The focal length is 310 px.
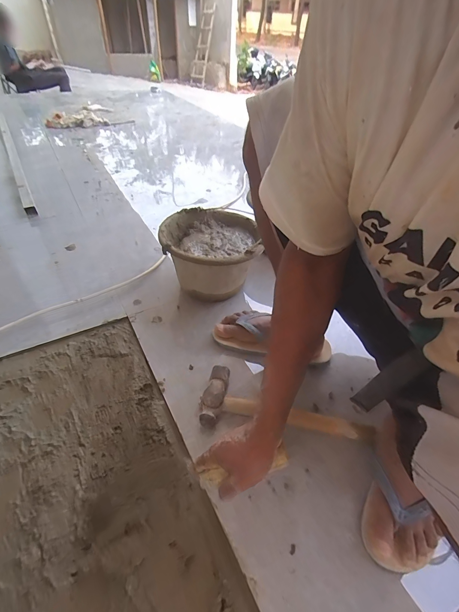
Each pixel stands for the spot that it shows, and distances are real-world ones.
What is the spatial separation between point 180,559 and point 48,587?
0.167 meters

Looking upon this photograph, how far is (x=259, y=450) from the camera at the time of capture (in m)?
0.385

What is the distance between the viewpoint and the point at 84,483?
1.556 ft

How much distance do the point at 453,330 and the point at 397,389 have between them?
10.6cm

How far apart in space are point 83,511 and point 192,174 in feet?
4.536

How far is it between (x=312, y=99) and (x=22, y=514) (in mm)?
613

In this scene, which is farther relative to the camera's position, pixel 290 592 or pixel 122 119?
pixel 122 119

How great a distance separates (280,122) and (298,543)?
56.3 centimetres

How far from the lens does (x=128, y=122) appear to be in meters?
2.138

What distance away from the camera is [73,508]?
450 millimetres

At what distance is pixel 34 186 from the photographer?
1246mm

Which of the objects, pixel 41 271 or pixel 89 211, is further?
pixel 89 211

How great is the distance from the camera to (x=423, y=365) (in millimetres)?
295

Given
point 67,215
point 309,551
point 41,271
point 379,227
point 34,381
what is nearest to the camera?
point 379,227

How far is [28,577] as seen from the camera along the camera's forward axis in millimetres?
392

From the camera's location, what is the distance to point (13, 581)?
388 mm

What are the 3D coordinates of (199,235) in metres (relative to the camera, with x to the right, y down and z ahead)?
(-0.078, -0.182, 0.788)

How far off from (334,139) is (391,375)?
9.12 inches

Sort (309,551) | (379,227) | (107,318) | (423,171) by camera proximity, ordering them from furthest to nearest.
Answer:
(107,318) > (309,551) > (379,227) > (423,171)

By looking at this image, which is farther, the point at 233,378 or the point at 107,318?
the point at 107,318

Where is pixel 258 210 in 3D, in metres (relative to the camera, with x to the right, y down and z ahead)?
(0.049, -0.162, 0.518)

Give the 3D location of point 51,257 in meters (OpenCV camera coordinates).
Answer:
(-0.522, -0.143, 0.898)

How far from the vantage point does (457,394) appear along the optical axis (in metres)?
0.230
